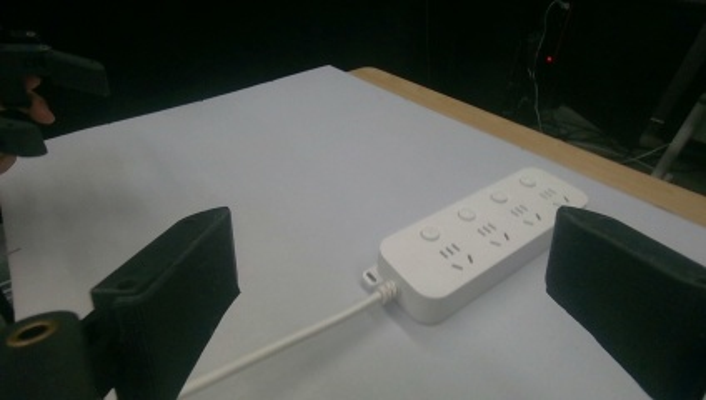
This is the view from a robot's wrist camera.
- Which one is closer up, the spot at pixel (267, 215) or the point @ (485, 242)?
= point @ (485, 242)
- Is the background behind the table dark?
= Yes, it's mostly dark.
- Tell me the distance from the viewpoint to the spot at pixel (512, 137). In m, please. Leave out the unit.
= 0.503
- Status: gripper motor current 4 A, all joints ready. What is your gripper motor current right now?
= My gripper motor current is 4 A.
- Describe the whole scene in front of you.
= I'm looking down at a pale tabletop with a wooden strip along its far edge, and a white electrical item with a cord rests on it. My dark gripper jaws show on both sides of the view, and part of a hand is visible at the upper left. The background is mostly dark, with some cables and a small red light at the upper right.
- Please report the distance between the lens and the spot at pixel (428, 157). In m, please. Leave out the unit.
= 0.437
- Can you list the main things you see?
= Power strip, cord, table, dark gripper jaws.
